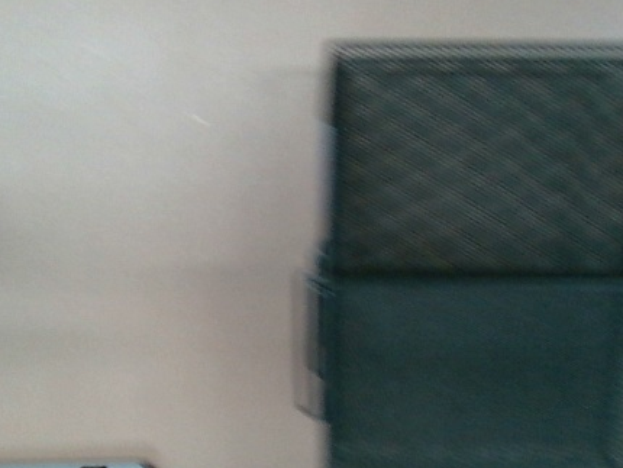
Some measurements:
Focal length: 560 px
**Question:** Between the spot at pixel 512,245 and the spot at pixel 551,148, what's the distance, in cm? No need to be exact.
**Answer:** Around 8cm, point to point.

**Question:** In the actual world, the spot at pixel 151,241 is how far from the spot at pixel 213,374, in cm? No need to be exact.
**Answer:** That's roughly 12cm.

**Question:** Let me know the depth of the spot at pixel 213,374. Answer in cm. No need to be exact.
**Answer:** 48cm from the camera.

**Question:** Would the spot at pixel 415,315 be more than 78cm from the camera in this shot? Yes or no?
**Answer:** no

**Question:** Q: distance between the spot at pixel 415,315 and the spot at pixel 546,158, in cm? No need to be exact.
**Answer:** Somewhere around 16cm.

